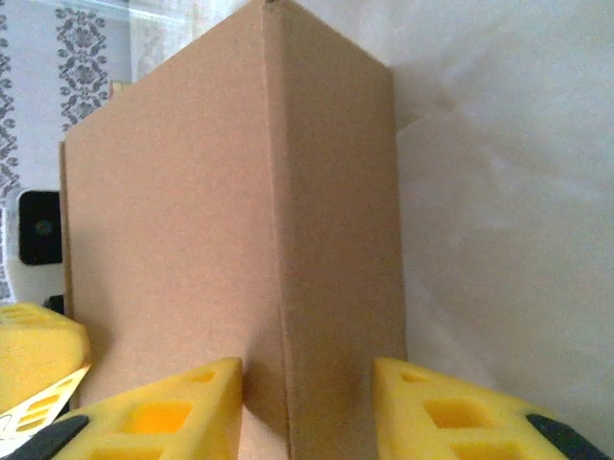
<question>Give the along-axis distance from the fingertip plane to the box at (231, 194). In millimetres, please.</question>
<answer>19 millimetres</answer>
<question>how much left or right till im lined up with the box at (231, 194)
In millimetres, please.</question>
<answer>19 millimetres left</answer>
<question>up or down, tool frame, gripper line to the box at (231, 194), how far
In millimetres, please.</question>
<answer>41 millimetres up</answer>
